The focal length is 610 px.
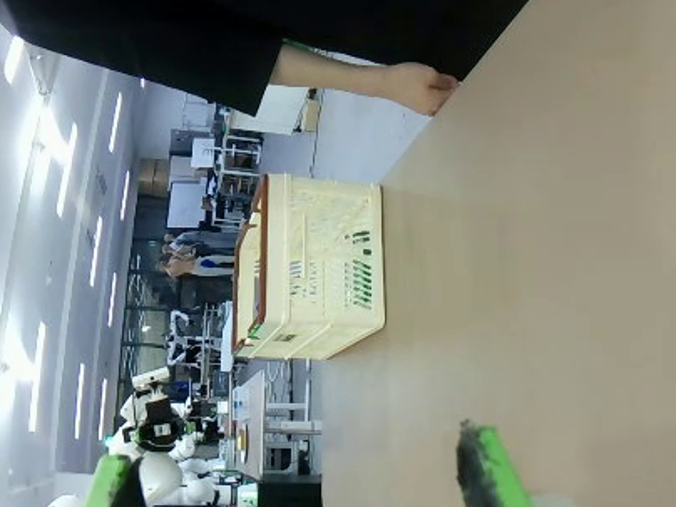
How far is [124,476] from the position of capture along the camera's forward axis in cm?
12.4

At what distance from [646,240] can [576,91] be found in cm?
17.4

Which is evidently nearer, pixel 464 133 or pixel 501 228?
pixel 501 228

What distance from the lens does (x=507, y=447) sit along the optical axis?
1.886 feet

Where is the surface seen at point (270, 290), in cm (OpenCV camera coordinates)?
(-10.4, 5.7, 92.8)

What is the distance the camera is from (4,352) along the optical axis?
370.8cm

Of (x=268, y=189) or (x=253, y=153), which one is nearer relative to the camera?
(x=268, y=189)

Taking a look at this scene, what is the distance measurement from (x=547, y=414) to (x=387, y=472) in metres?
0.43

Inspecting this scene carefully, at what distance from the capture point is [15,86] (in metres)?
3.69

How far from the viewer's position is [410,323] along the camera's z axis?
874mm

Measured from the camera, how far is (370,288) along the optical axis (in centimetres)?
97.8

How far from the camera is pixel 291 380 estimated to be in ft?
17.52

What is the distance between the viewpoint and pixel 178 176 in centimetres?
527.2

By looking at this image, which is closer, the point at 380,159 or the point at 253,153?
the point at 380,159

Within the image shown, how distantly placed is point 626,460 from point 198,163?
517.4 centimetres

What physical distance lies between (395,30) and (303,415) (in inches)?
177.71

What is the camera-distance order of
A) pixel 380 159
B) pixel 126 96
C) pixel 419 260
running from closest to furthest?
pixel 419 260 → pixel 380 159 → pixel 126 96

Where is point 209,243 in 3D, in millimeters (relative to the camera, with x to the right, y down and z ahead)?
(-1152, -95, 5370)

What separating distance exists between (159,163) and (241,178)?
76.8 cm

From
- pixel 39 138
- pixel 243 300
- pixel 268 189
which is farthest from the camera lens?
pixel 39 138

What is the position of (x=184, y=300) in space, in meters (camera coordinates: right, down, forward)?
(-1.376, 0.416, 5.307)

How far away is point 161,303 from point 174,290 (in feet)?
0.56

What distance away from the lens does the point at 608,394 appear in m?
0.45
